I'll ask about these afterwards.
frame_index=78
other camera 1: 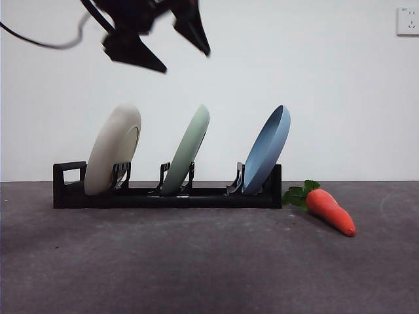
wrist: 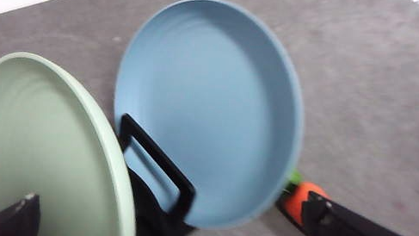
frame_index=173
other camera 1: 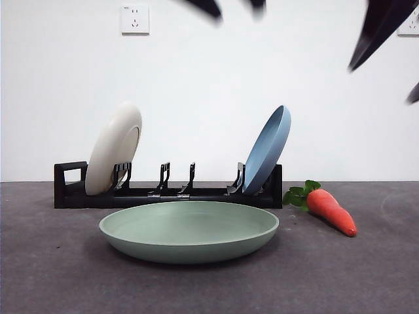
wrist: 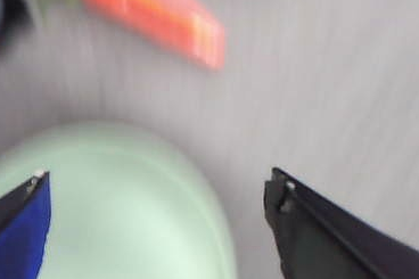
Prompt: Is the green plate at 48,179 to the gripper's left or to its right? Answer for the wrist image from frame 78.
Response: left

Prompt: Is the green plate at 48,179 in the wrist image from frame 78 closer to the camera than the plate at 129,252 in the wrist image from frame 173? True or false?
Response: True

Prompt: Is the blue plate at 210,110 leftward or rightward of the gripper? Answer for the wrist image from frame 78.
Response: right

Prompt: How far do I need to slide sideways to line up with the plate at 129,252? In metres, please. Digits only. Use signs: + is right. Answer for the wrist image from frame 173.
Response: -0.021

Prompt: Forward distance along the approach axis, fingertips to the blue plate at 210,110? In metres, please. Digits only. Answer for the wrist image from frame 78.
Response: 0.229

